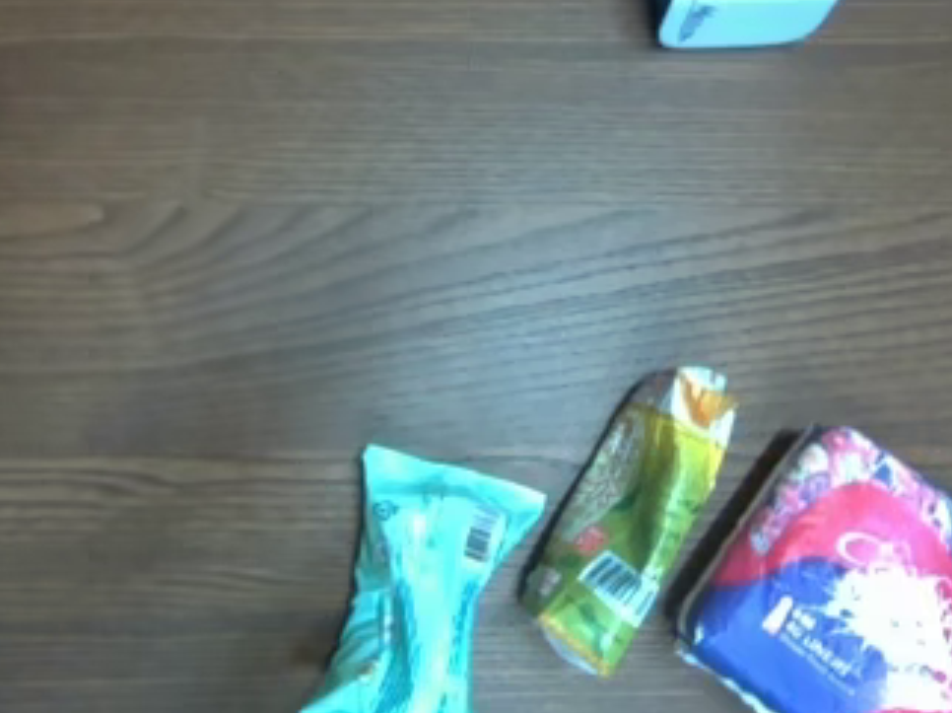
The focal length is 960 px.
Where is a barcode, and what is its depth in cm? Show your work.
Location: (607, 578)
Endpoints: (592, 563), (648, 611)
Apparent size = sqrt((648 - 592)^2 + (611 - 563)^2) = 74 px
Physical size ≈ 3.0 cm
Depth = focal length * physical size / apparent size = 960 * 3.0 / 74 = 38.9 cm
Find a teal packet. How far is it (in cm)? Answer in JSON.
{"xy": [450, 519], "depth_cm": 43.2}
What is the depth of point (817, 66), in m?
0.531
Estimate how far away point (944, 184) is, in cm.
52.2
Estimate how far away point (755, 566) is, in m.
0.419
